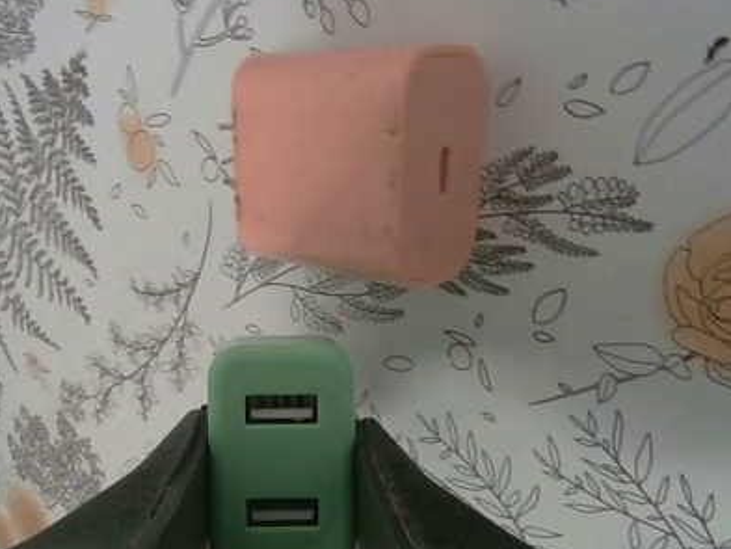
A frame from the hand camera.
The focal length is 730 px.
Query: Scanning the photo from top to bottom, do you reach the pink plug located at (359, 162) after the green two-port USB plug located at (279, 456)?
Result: no
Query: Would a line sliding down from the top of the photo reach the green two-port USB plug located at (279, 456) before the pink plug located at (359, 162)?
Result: no
